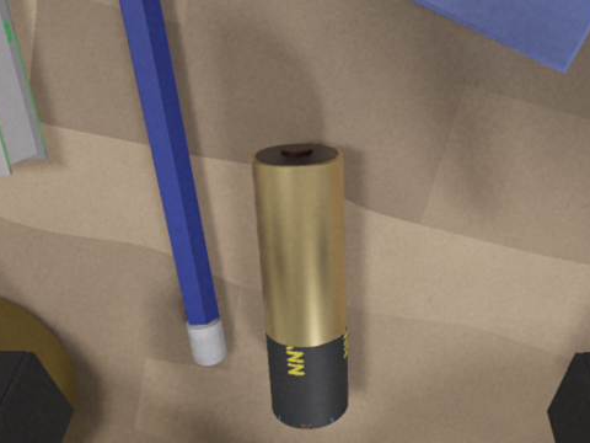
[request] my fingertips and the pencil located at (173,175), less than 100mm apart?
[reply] Yes
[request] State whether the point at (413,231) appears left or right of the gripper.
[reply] Right
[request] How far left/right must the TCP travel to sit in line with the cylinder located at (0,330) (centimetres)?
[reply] 8.5cm left
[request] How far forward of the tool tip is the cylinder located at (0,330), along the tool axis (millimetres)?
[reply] Around 25mm
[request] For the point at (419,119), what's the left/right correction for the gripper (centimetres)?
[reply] 2.6cm right
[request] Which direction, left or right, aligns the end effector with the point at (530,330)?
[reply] Right
